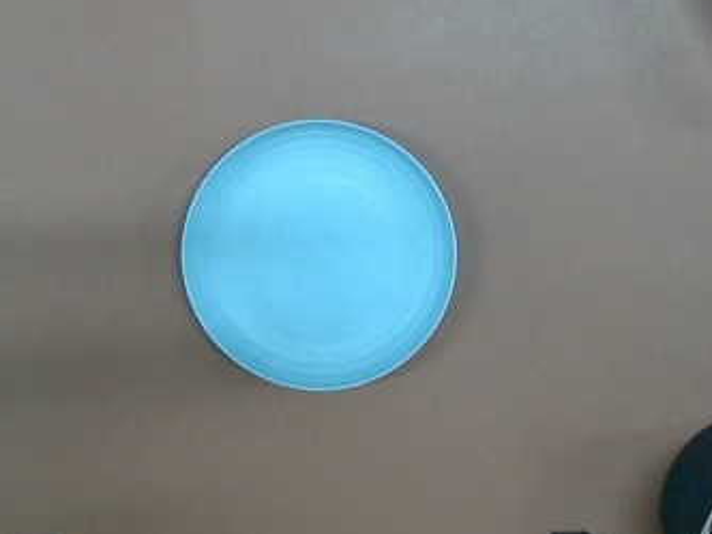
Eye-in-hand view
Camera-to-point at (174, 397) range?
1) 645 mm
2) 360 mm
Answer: 1
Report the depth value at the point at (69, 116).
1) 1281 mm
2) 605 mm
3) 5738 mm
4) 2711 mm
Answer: 2
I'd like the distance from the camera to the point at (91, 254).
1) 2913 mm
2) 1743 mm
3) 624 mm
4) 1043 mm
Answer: 3
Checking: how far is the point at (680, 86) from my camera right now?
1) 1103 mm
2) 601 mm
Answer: 2
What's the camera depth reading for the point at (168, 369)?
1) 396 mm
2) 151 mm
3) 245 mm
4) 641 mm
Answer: 4
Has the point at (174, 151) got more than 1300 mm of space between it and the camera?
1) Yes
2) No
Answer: 2
